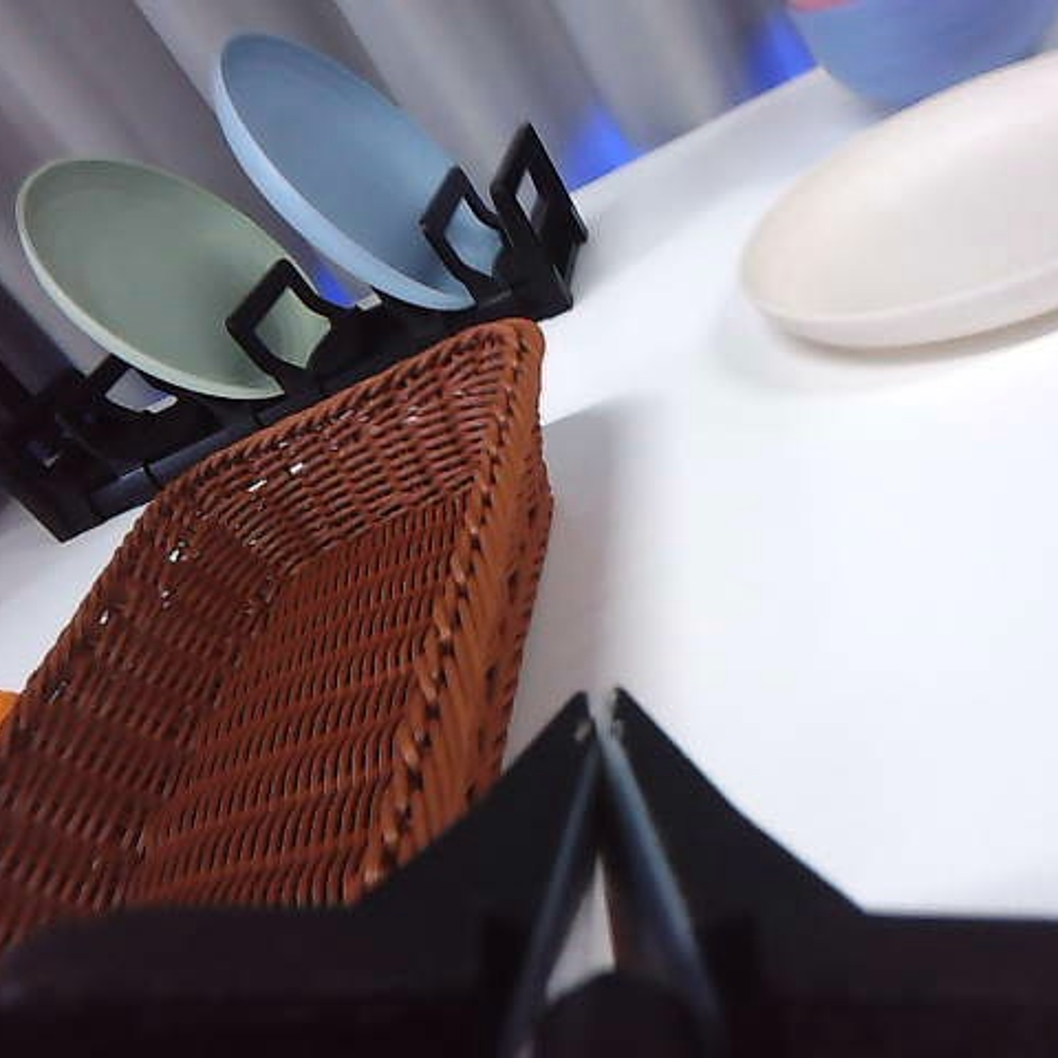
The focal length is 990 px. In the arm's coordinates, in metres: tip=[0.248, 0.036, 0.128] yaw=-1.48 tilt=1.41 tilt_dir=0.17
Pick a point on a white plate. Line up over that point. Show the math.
White plate: pixel (1026, 190)
Where the gripper would land: below the image
Offset right in the image ≈ 0.155 m
Offset up in the image ≈ 0.320 m
Image right, in the arm's axes = (cos(yaw), sin(yaw)) = (cos(-1.48), sin(-1.48)) = (0.091, -0.996)
Image up, in the arm's axes = (-sin(yaw), cos(yaw)) = (0.996, 0.091)
Move = offset right * image right + offset up * image up = 0.155 * (0.091, -0.996) + 0.320 * (0.996, 0.091) = (0.333, -0.125) m
Goal = tip + move = (0.248, 0.036) + (0.333, -0.125) = (0.581, -0.089) m
Distance to move = sqrt(0.333^2 + (-0.125)^2) = 0.356 m
Lined up already (within 0.02 m)? 0.356 >= 0.02, so no
